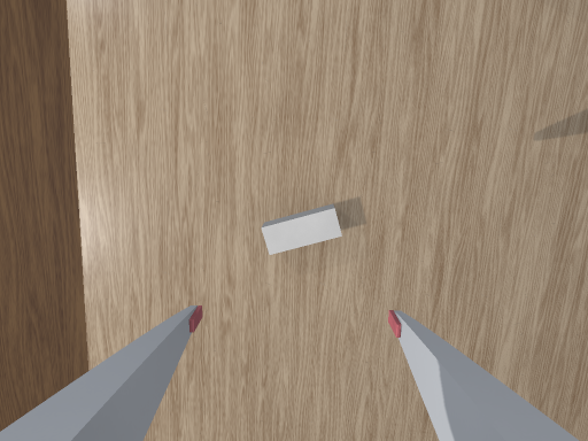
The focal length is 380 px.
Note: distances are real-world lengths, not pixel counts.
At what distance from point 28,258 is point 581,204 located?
1.504 metres

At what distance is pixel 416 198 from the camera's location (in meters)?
0.393

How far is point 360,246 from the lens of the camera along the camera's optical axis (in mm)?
406

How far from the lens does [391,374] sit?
1.429ft

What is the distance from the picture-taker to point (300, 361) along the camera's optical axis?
43.7 cm

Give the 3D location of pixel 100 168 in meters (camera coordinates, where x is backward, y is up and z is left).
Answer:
(-0.402, 0.056, 0.206)

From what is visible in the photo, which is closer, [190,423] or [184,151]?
[184,151]

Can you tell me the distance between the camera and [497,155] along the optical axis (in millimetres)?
380

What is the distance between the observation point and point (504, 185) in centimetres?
38.6

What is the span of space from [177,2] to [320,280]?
31.6cm

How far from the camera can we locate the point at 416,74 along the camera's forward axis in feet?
1.209

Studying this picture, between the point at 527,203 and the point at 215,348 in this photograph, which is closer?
the point at 527,203

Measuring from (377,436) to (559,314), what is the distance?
0.823 feet

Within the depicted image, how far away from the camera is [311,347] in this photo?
1.421ft

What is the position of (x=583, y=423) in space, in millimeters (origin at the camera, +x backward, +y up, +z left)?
(-437, -235, -336)

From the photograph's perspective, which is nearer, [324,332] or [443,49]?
[443,49]

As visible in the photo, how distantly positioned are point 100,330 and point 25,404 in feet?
4.434

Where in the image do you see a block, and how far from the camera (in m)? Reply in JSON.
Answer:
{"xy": [301, 229], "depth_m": 0.378}
